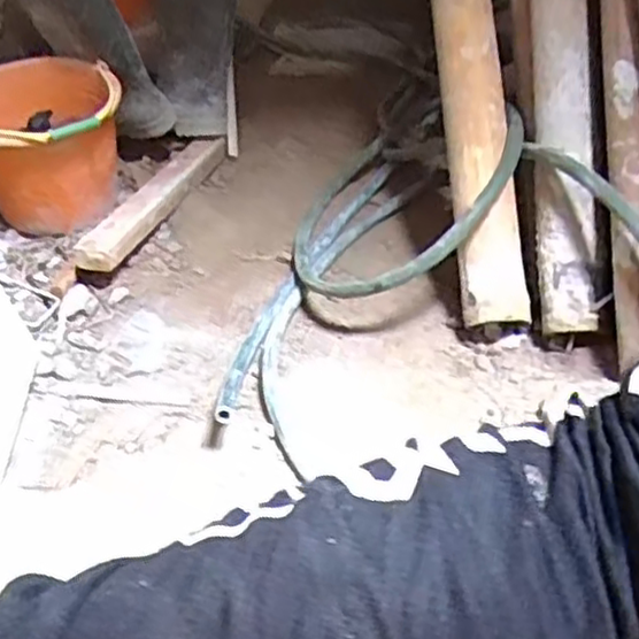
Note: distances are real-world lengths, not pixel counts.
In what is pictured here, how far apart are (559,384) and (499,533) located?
0.745 m

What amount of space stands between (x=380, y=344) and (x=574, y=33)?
47.3cm

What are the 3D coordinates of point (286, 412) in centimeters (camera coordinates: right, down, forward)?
(-3.9, 11.0, 97.5)

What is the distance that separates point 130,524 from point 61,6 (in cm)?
93.6

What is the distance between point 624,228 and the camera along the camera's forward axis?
931 mm

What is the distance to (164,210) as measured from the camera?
4.558 feet

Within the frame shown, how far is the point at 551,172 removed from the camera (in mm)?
1042

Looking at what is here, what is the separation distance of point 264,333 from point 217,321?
91mm

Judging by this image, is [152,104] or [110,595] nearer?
[110,595]

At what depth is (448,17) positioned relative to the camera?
1.194m

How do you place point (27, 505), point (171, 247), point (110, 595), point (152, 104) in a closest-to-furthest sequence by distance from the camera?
point (110, 595)
point (27, 505)
point (171, 247)
point (152, 104)

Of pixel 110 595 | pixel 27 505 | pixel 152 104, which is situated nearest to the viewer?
pixel 110 595

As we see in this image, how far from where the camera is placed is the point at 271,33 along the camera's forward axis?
1.861 meters

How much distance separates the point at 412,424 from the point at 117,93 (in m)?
0.794

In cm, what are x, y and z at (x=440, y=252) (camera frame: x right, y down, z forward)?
(15.3, -8.5, 103.4)

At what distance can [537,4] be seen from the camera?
116.4 cm

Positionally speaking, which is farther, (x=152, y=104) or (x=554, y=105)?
(x=152, y=104)

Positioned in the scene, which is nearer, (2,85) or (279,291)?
(279,291)

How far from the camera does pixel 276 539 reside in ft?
0.830

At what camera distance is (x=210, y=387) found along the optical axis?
1.074m

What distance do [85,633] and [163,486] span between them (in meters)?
0.721

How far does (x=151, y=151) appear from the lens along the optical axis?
5.125 feet

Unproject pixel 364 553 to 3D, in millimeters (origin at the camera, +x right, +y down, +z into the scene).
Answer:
(14, 71, 249)
